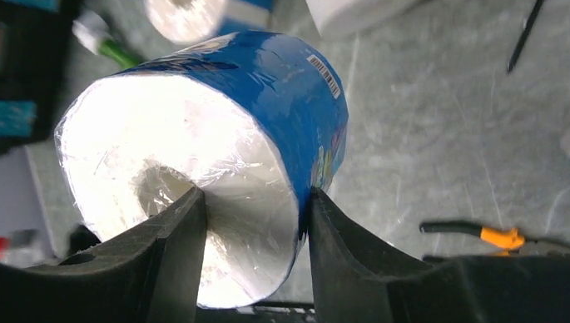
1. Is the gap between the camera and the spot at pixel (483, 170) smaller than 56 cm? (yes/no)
Yes
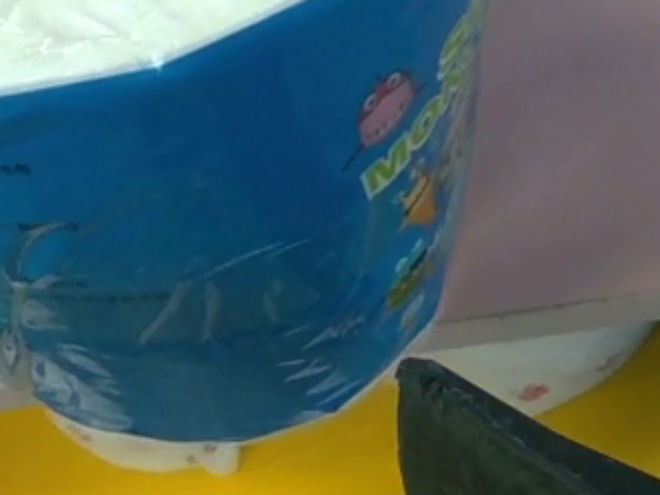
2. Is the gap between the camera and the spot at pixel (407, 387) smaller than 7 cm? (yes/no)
No
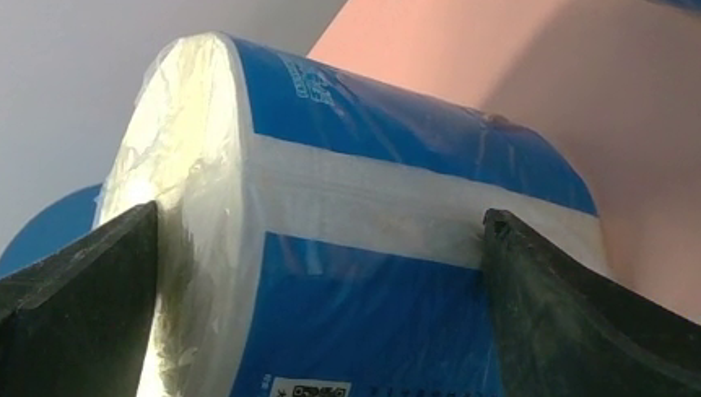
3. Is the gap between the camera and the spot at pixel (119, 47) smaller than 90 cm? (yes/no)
Yes
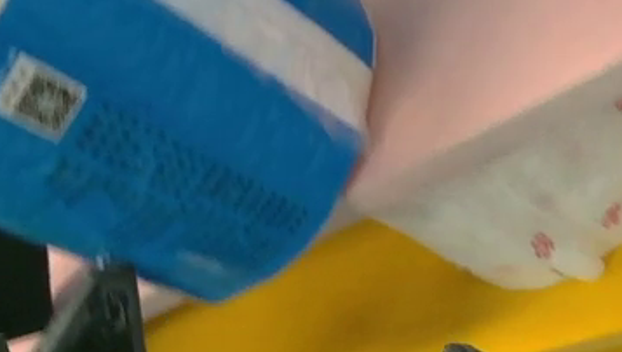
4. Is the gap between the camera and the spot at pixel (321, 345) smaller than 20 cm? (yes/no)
No
